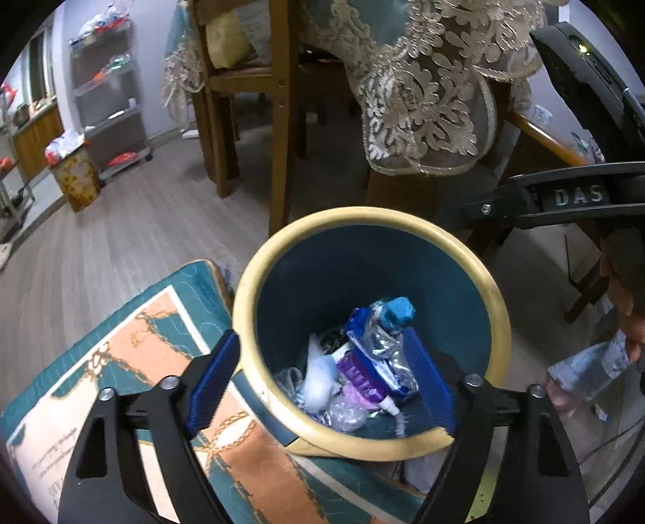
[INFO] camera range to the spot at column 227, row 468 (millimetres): 132
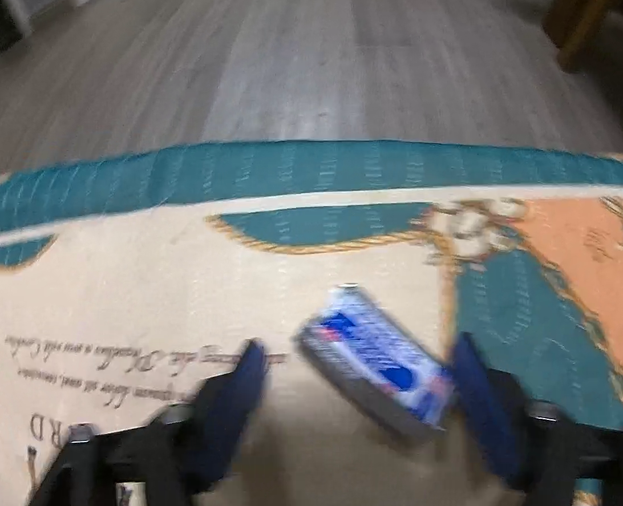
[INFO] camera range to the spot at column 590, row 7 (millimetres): 365
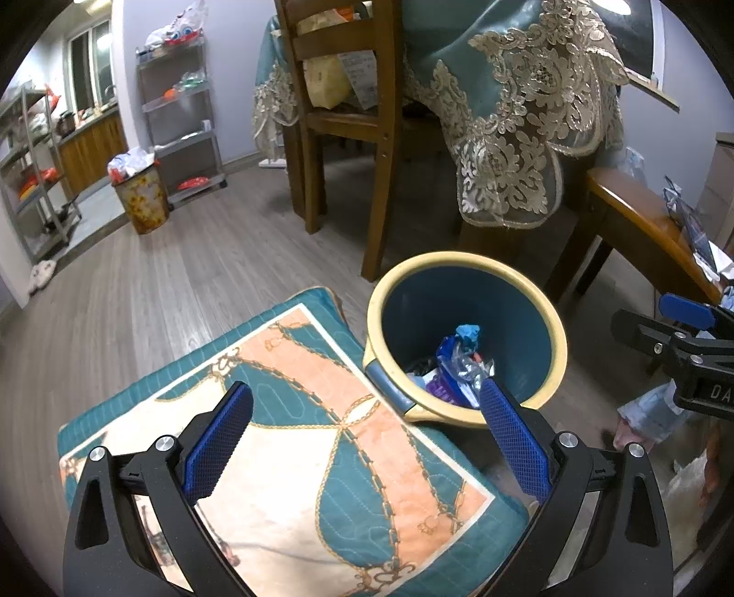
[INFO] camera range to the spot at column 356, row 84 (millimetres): 479
